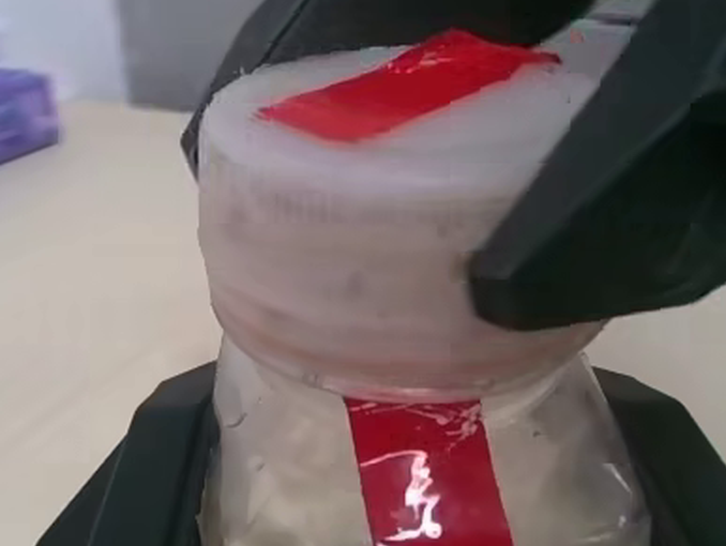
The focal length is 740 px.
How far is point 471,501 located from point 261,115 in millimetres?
37

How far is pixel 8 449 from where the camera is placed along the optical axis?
29.5cm

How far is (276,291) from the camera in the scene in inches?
2.37

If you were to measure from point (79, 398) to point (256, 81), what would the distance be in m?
0.29

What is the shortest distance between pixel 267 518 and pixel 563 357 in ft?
0.10

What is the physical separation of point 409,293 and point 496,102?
0.067ft

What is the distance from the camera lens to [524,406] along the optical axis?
0.07 meters

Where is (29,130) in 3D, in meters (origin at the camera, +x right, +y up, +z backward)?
(-0.285, 0.122, -0.627)

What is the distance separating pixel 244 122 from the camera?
0.06m

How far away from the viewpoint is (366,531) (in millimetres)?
59

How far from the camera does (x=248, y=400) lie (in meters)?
0.07

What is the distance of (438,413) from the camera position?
0.207ft

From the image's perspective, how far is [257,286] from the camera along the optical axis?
6.1 cm

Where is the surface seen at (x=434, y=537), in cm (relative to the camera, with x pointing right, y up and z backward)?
(0.6, -2.1, -5.8)

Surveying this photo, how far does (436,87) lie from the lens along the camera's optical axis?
6.8cm

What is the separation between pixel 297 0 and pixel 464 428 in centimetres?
5.0

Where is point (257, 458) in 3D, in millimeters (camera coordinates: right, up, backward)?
(-9, -17, -65)
